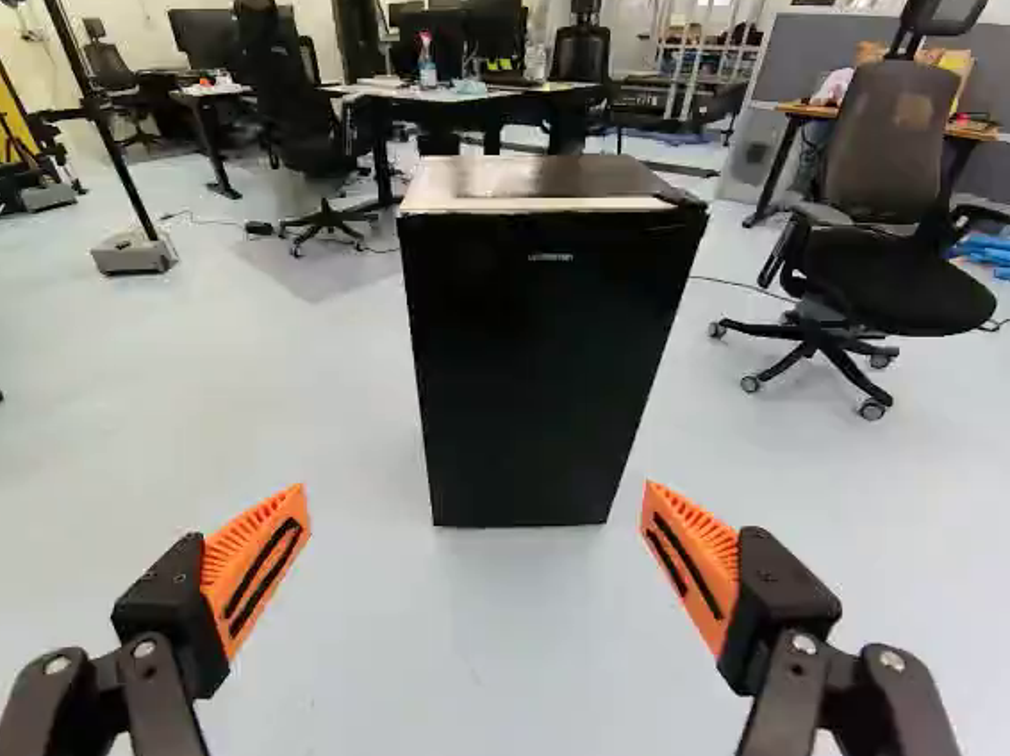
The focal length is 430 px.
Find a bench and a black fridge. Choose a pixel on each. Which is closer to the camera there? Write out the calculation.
Bench: pixel (554, 88), depth ~ 229.4 cm
Black fridge: pixel (554, 355), depth ~ 78.6 cm
Depths: 78.6 < 229.4
Answer: black fridge
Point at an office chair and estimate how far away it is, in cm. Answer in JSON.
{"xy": [885, 277], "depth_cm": 127.6}
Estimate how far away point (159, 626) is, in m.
0.11
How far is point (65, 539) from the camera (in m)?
1.11
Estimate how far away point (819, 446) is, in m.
1.33
